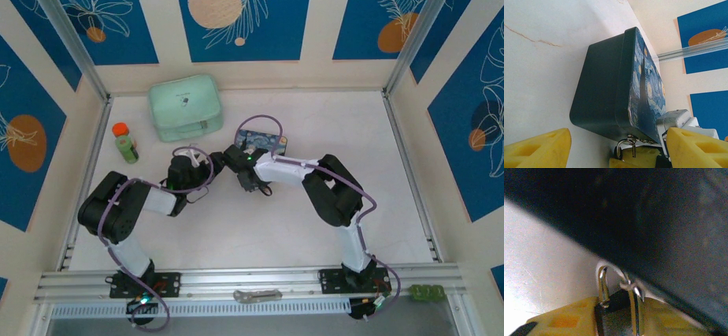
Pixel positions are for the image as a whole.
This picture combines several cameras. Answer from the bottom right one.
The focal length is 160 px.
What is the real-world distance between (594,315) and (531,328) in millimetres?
27

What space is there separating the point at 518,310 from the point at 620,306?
0.185 ft

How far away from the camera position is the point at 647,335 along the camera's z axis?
0.076 m

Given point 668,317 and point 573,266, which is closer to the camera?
point 668,317

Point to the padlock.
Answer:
(616,324)

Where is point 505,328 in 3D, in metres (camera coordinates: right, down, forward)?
(-0.060, 0.041, 0.090)

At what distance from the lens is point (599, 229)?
92mm

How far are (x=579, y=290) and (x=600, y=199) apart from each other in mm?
54

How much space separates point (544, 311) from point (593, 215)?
0.061 metres

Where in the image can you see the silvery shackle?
(602, 284)

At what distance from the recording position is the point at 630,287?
8.2 centimetres

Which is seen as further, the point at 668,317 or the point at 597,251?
the point at 597,251

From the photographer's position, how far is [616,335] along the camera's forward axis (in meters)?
0.082

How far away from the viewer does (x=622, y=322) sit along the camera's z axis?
0.082 metres

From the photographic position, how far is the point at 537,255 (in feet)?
0.288

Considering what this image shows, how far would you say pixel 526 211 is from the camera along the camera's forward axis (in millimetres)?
83

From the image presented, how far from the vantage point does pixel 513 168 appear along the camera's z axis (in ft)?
0.252

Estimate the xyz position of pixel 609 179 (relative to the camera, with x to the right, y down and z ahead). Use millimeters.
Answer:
(-3, -41, 89)
